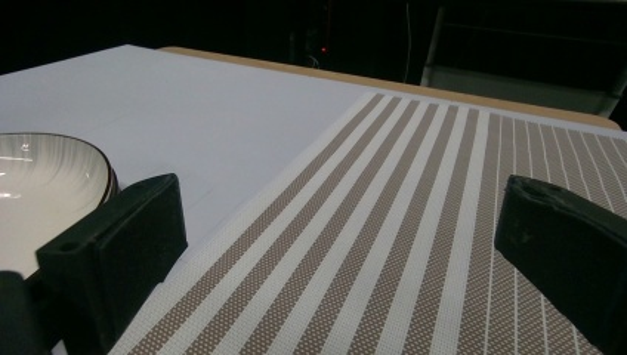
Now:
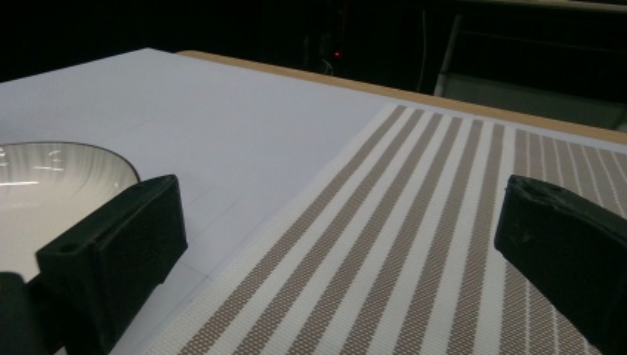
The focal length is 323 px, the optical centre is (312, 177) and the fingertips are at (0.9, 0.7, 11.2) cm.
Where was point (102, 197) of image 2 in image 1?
[73, 187]
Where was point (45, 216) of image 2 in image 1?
[16, 207]
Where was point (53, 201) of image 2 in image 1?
[25, 193]
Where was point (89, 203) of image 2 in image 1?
[61, 193]
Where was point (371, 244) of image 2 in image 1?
[337, 236]
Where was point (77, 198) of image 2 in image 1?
[49, 188]
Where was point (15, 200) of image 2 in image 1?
out of view
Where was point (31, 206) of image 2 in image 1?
[2, 198]
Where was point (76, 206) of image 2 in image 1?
[47, 196]
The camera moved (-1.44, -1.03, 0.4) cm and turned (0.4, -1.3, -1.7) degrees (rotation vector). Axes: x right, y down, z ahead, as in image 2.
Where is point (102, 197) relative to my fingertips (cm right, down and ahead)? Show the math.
Match in image 1: (73, 187)
Lens distortion: small, but the parallax is too slight for a reliable depth
Depth by eye ≈ 21.5 cm
Right of the camera = (x - centre x) · depth / focal length = (102 - 312) · 21.5 / 323 = -14.0 cm
Down from the camera = (y - centre y) · depth / focal length = (197 - 177) · 21.5 / 323 = 1.3 cm
From the fingertips = (right, down, depth) - fingertips = (-14.0, 1.3, 21.5) - (0.9, 0.7, 11.2) = (-14.9, 0.6, 10.3) cm
Is that point where the fingertips would close? no
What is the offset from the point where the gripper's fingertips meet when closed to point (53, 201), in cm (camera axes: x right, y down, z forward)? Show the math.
Match in image 1: (25, 193)
Lens distortion: small
Corrected for the turn = (25, 193) rotated by (-0.4, 1.3, 1.7) degrees = (37, 187)
Disparity in x = 37 - 53 = -16 px
Pixels from centre = 37 - 312 = -275 px
Depth = (focal length · move right - pixels from centre · move ahead) / disparity = (323 · (-1.44) - (-275) · 0.4) / (-16) = (-465.12 - (-110)) / (-16) = -355.12 / (-16) = 22.2 cm
Right of the camera ≈ -18.0 cm
Down from the camera ≈ 1.7 cm
From the fingertips = (right, down, depth) - fingertips = (-18.0, 1.7, 22.2) - (0.9, 0.7, 11.2) = (-18.9, 1.0, 11.0) cm
Is that point where the fingertips would close? no
